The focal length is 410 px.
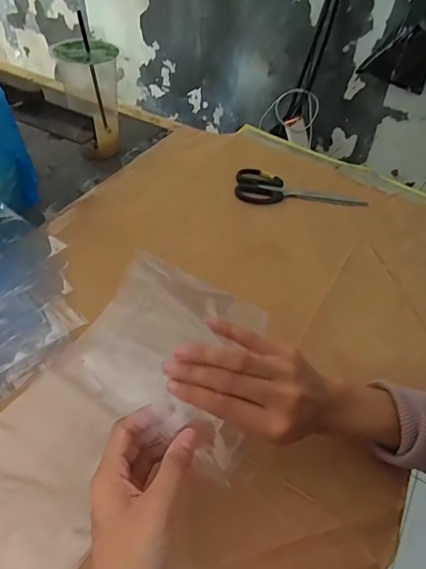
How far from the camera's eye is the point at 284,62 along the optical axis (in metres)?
1.006

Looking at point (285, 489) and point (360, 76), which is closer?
point (285, 489)

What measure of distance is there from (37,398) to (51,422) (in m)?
0.028

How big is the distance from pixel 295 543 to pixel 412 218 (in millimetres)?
441

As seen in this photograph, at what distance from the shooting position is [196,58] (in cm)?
114.7

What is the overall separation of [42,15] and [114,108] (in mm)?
1013

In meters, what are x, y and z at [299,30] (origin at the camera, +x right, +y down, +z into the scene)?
(0.198, -0.580, 0.948)

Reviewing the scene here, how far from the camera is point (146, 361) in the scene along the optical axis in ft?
1.260

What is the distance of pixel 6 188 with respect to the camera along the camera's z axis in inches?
20.28

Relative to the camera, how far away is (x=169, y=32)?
114.0cm

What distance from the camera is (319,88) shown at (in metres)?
0.995

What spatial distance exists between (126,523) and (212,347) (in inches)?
4.58

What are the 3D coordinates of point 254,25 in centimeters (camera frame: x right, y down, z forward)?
(10.0, -63.0, 100.9)

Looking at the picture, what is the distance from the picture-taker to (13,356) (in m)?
0.399

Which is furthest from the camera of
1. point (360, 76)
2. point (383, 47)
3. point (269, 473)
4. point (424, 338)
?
point (360, 76)

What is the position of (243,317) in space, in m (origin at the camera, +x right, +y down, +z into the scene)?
(0.027, 0.030, 0.371)

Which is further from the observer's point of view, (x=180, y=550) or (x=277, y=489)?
(x=277, y=489)

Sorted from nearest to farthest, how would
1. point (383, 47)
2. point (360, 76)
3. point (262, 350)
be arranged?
1. point (262, 350)
2. point (383, 47)
3. point (360, 76)

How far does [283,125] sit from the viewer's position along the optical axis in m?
1.040

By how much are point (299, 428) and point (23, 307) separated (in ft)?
1.004

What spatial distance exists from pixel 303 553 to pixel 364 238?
1.284 ft

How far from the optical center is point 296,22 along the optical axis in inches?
37.20

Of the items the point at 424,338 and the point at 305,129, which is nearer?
the point at 424,338
